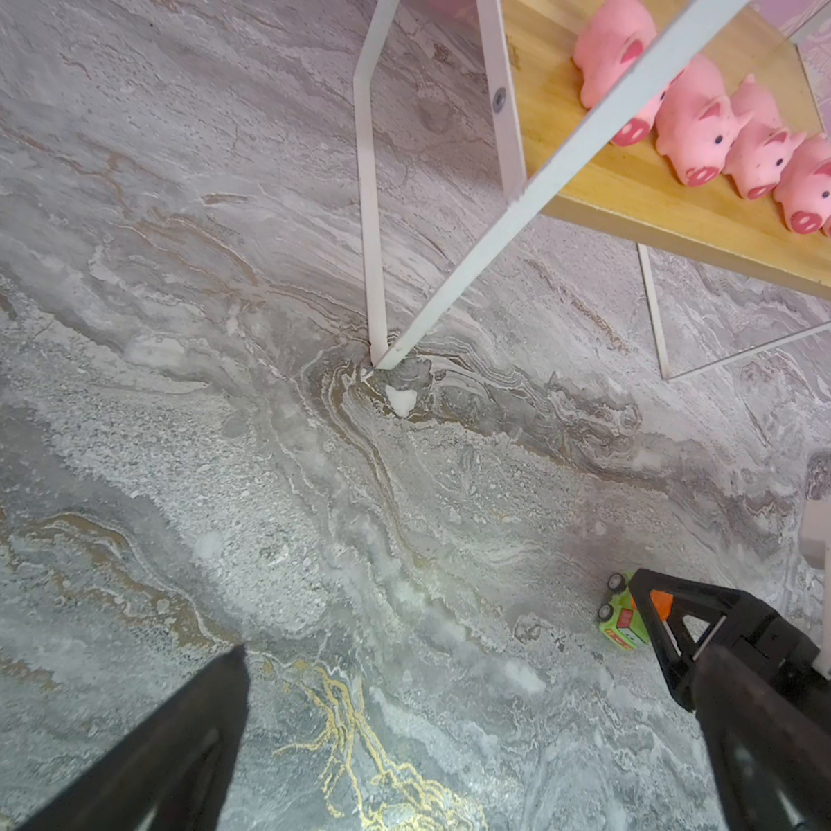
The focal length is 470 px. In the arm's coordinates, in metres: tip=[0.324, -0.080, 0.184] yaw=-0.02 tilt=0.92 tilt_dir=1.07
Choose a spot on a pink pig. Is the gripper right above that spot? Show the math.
Pink pig: pixel (618, 36)
Going straight down, the gripper lands at: (296, 612)
Offset right in the picture ≈ 0.051 m
Offset up in the picture ≈ 0.187 m
Picture right, in the arm's axes = (cos(yaw), sin(yaw)) = (cos(-0.02), sin(-0.02)) = (1.000, -0.020)
Picture up, in the arm's axes = (-sin(yaw), cos(yaw)) = (0.020, 1.000)
Move = offset right × picture right + offset up × picture up = 0.051 × (1.000, -0.020) + 0.187 × (0.020, 1.000) = (0.055, 0.186) m
New position = tip + move = (0.324, -0.080) + (0.055, 0.186) = (0.379, 0.106) m
Distance to move = √(0.055² + 0.186²) = 0.194 m
Lined up (within 0.02 m)? 0.194 ≥ 0.02, so no
